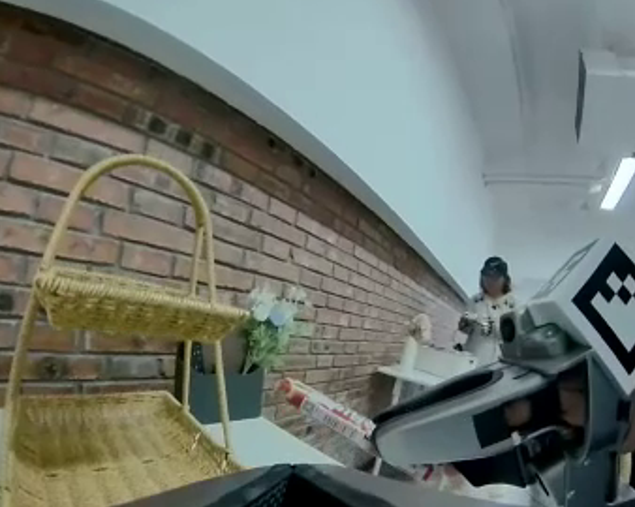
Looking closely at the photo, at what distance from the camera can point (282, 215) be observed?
0.870 meters

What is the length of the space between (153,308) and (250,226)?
61.8cm

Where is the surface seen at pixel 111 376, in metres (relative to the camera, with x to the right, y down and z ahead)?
(-0.427, 0.235, 0.458)

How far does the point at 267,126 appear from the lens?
741 mm

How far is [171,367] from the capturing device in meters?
0.569

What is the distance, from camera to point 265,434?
0.407m

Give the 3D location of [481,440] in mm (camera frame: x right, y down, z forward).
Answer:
(93, 95, 122)

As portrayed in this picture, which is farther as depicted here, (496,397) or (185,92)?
(185,92)

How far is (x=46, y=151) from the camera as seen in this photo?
1.291ft

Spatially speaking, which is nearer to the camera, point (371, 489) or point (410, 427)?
point (371, 489)

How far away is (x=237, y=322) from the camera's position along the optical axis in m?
0.222

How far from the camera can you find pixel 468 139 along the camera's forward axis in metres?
2.410

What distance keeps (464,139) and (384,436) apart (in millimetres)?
2663

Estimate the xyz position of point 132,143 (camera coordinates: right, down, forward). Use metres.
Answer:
(-0.371, -0.248, 0.527)

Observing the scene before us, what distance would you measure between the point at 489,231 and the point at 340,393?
11.335ft

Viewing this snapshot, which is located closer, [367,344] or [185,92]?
[185,92]

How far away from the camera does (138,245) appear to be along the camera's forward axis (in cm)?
53.4

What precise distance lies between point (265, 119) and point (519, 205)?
4.020 metres

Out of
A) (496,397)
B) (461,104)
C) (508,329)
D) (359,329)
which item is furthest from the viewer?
(461,104)

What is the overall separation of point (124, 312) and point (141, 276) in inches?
17.60

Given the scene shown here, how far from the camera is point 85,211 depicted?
0.451 metres

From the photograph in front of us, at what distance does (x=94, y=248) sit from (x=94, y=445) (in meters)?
0.380

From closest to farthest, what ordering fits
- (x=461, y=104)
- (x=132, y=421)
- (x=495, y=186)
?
1. (x=132, y=421)
2. (x=461, y=104)
3. (x=495, y=186)
